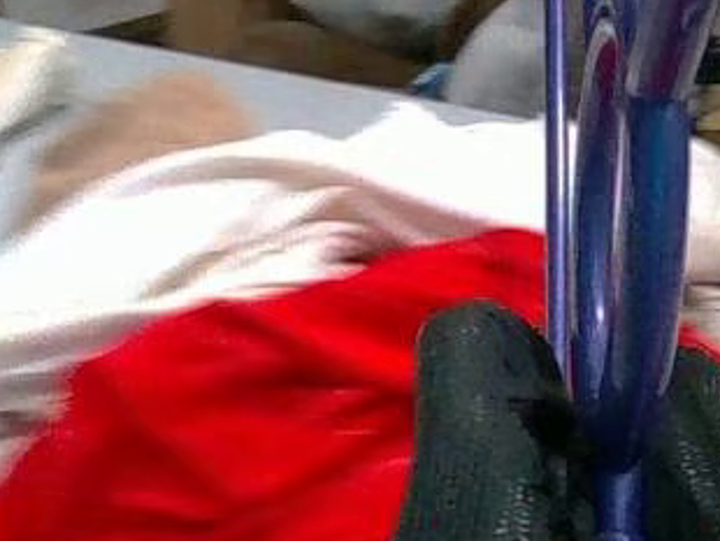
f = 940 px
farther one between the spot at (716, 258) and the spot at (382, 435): the spot at (716, 258)
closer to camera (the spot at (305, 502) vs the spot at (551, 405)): the spot at (551, 405)
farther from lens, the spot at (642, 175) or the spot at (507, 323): the spot at (507, 323)
